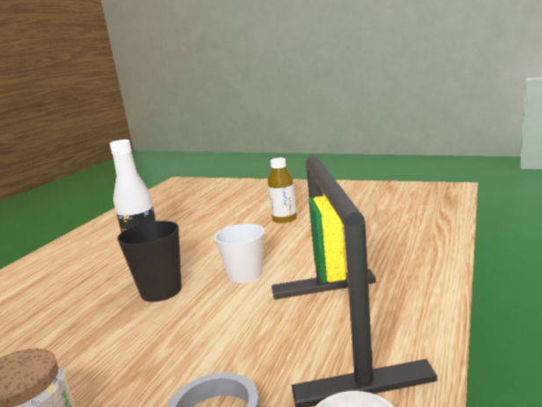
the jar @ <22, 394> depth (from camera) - 462 mm
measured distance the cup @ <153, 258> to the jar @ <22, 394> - 308 mm
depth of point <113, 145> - 817 mm
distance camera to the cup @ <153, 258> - 754 mm
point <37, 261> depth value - 997 mm
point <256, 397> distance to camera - 521 mm
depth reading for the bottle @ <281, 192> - 1011 mm
